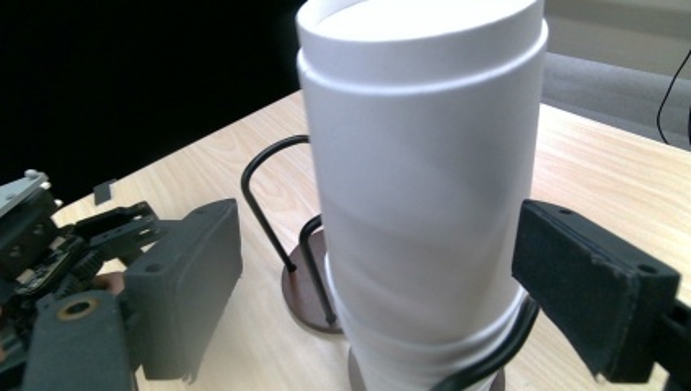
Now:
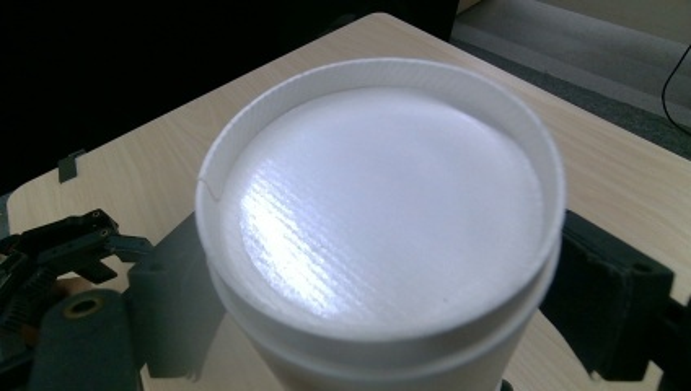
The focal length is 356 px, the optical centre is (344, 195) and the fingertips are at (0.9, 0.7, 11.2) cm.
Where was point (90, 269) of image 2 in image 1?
[133, 258]
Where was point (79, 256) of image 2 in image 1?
[126, 240]
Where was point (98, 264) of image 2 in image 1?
[139, 251]
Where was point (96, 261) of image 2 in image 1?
[139, 248]
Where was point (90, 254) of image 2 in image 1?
[135, 239]
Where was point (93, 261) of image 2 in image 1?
[137, 248]
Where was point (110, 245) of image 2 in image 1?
[155, 226]
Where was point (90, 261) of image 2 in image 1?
[134, 247]
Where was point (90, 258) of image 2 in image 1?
[135, 243]
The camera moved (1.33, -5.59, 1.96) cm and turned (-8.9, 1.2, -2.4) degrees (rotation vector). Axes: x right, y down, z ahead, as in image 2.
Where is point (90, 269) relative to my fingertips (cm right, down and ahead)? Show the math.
In image 1: (133, 258)
Lens distortion: small
Corrected for the turn = (133, 258) rotated by (8.9, -1.2, 2.4) degrees = (124, 194)
Disparity in y = 194 - 269 = -75 px
Pixels from centre = 194 - 195 = -1 px
Depth = (focal length × move down - pixels from centre × move ahead) / disparity = (356 × (-5.59) - (-1) × 1.96) / (-75) = (-1990.04 - (-1.96)) / (-75) = -1988.08 / (-75) = 26.5 cm
Right of the camera ≈ -19.2 cm
Down from the camera ≈ 5.6 cm
Offset = (right, down, depth) - fingertips = (-19.2, 5.6, 26.5) - (0.9, 0.7, 11.2) = (-20.1, 4.9, 15.3) cm
Would the fingertips close on that exact spot? no
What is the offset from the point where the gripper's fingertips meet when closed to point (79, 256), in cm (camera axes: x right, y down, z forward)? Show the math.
In image 1: (126, 240)
Lens distortion: small
Corrected for the turn = (126, 240) rotated by (8.9, -1.2, 2.4) degrees = (116, 175)
Disparity in y = 175 - 256 = -81 px
Pixels from centre = 175 - 195 = -20 px
Depth = (focal length × move down - pixels from centre × move ahead) / disparity = (356 × (-5.59) - (-20) × 1.96) / (-81) = (-1990.04 - (-39.2)) / (-81) = -1950.84 / (-81) = 24.1 cm
Right of the camera ≈ -18.2 cm
Down from the camera ≈ 4.2 cm
Offset = (right, down, depth) - fingertips = (-18.2, 4.2, 24.1) - (0.9, 0.7, 11.2) = (-19.1, 3.5, 12.9) cm
Would the fingertips close on that exact spot? no
